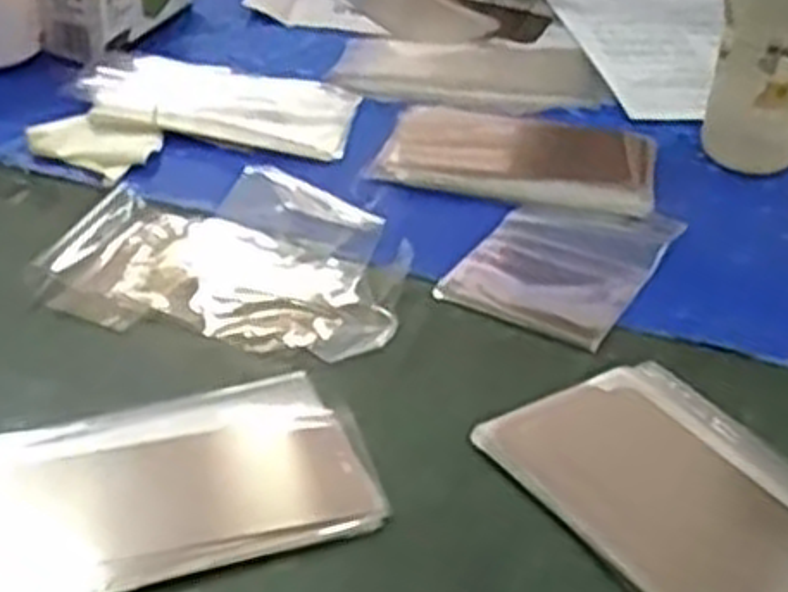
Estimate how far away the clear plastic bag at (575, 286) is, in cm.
71.6
